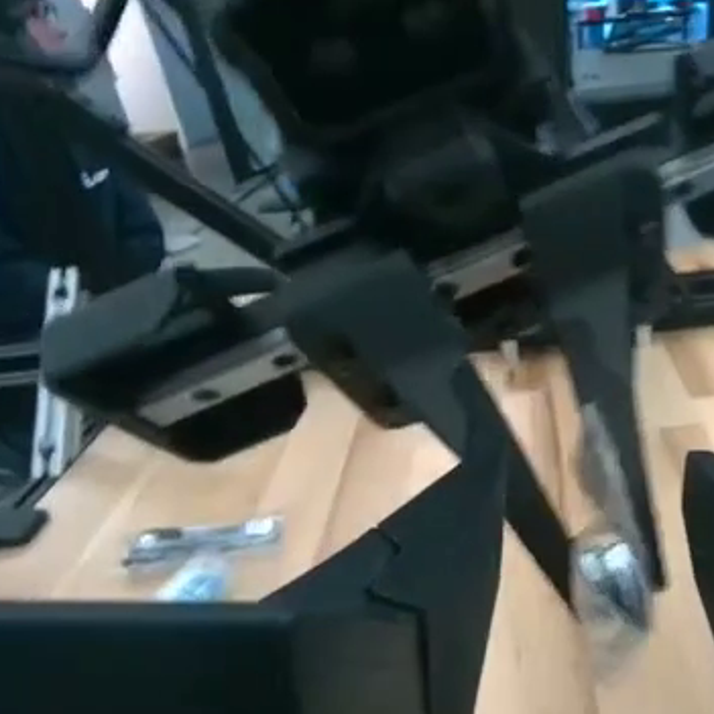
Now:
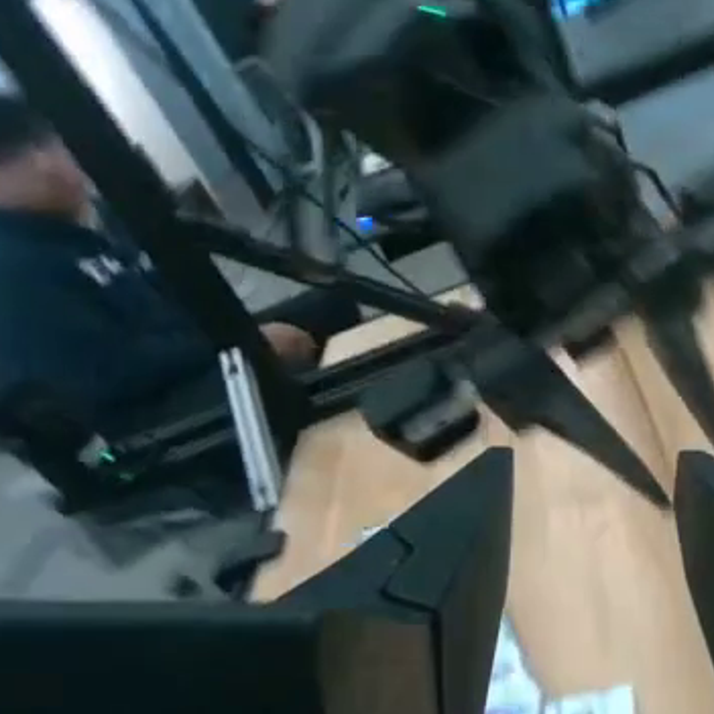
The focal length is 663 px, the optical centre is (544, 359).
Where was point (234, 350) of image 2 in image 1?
[71, 270]
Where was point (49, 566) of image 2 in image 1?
out of view
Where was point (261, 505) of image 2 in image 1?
[37, 471]
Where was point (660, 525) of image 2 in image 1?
[536, 621]
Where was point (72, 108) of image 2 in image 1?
out of view
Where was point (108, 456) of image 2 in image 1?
out of view
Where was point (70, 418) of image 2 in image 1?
out of view
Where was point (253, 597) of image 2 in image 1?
out of view
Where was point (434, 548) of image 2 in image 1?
on the gripper
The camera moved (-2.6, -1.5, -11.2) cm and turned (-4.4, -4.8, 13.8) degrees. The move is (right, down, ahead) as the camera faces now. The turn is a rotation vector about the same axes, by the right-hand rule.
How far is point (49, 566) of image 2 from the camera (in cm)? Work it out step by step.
Same point in image 1: out of view, so can't triangulate
Estimated depth ≈ 208.9 cm
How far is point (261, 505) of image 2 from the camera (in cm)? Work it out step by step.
Same point in image 1: (37, 471)
Lens distortion: too large to triangulate
Estimated depth ≈ 58.4 cm
